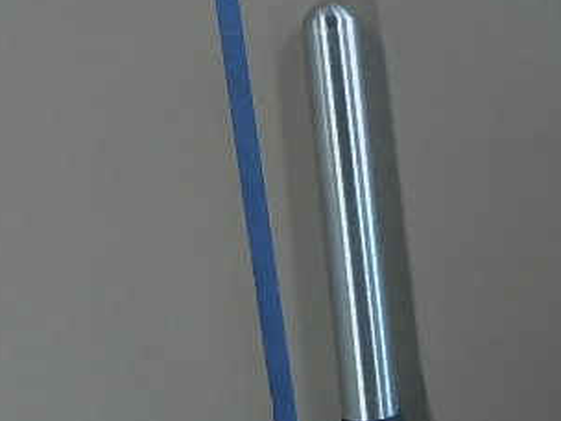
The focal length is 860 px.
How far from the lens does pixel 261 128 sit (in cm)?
37.2

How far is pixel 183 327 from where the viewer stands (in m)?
0.38

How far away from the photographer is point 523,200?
375mm

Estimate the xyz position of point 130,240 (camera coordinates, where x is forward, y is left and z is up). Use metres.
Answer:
(0.375, 0.062, -0.012)

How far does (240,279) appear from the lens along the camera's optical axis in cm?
37.7

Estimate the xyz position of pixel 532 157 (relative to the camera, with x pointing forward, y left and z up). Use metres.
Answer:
(0.374, -0.112, 0.023)

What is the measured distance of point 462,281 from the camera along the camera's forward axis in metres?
0.38

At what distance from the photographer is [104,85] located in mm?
370

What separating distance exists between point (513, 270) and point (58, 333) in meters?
0.20

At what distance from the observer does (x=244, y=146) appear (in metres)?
0.37

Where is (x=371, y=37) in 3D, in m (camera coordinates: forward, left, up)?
(0.369, -0.039, 0.075)

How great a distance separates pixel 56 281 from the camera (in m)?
0.38

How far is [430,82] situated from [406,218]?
2.41 inches

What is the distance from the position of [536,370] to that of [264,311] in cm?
12.4

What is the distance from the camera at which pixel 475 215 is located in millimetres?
375

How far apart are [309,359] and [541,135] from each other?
14.2 centimetres

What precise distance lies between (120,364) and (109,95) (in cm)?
11.3

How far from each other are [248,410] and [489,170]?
0.15 meters
